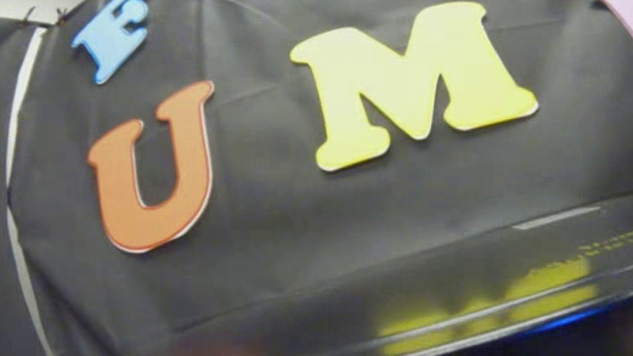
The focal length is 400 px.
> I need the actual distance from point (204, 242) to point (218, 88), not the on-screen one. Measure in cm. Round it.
Around 32 centimeters, point to point.
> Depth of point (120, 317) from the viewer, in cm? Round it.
64 centimeters, roughly.
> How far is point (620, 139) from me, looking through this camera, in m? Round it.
That's 0.45 meters.
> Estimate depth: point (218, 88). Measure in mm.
That's 697 millimeters.
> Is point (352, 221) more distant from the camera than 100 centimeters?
nope
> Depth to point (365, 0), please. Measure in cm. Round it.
I'd estimate 69 centimeters.
